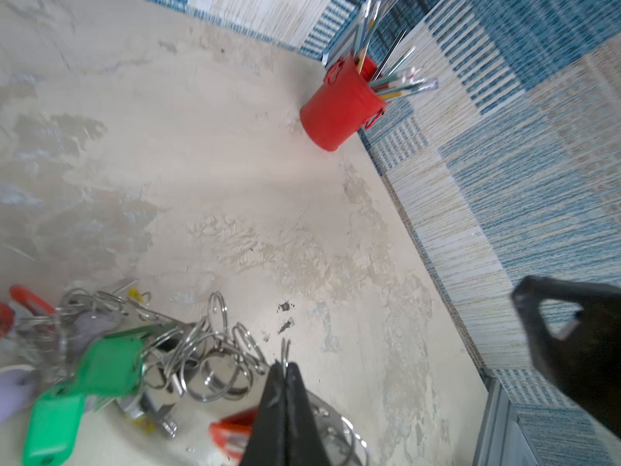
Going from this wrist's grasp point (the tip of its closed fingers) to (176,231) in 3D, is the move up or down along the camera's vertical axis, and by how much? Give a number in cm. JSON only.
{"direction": "up", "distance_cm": 4.9}

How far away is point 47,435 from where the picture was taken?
129 mm

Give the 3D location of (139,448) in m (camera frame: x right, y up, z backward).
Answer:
(-0.112, -0.133, -0.164)

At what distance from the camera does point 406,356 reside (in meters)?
0.398

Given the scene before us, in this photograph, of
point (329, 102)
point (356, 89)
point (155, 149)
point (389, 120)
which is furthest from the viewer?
point (389, 120)

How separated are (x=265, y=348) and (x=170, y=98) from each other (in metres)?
0.273

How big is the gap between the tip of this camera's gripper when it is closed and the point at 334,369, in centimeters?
22.8

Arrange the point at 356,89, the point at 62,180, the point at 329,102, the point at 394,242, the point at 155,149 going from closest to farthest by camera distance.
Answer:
1. the point at 62,180
2. the point at 155,149
3. the point at 356,89
4. the point at 329,102
5. the point at 394,242

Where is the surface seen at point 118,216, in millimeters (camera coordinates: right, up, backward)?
(-160, 12, -201)

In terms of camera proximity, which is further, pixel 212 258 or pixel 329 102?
pixel 329 102

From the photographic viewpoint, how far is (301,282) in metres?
0.312

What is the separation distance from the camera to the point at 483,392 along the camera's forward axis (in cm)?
51.5

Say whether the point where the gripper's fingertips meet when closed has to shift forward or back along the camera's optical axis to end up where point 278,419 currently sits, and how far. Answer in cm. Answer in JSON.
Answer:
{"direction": "back", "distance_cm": 2.7}

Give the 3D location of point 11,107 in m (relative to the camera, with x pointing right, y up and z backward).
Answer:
(-0.232, 0.091, -0.175)

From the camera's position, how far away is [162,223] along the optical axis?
0.224 metres

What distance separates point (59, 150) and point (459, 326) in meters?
0.673

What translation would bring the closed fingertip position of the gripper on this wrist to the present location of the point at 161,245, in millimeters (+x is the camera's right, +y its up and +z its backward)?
(-120, 38, -122)

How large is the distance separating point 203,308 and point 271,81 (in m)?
0.363

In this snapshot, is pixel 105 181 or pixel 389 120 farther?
pixel 389 120

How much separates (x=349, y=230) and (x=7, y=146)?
14.97 inches

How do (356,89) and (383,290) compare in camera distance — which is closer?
(356,89)

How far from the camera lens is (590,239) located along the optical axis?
0.448 meters

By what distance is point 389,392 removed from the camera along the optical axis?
1.133ft

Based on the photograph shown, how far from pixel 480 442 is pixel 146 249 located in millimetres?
554

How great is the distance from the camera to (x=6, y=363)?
13.5cm

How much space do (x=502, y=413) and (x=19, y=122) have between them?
78.3 centimetres

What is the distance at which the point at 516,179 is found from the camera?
1.590ft
